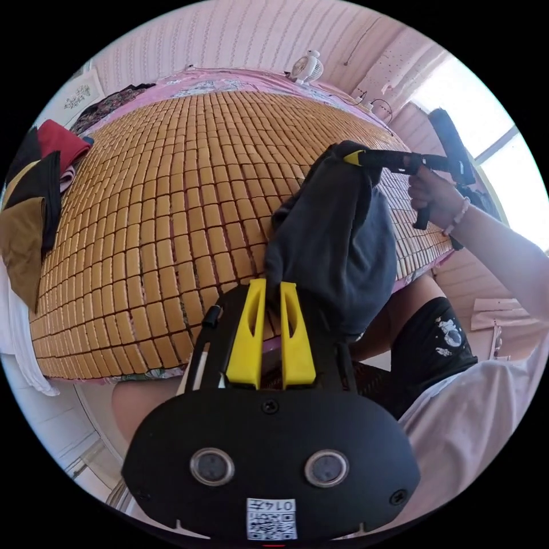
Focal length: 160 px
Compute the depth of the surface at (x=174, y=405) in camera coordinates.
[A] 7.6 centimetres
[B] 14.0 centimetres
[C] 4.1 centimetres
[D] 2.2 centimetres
[C]
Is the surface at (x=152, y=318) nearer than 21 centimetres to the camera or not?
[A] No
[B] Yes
[B]
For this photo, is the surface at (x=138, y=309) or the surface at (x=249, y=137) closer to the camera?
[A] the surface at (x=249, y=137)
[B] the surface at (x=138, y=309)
[B]
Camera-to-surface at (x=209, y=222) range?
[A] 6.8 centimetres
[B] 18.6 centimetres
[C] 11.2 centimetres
[B]
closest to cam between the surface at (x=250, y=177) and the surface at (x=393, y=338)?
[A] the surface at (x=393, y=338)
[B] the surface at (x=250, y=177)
[B]
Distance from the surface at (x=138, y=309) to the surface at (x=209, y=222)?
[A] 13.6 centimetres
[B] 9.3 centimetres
[A]
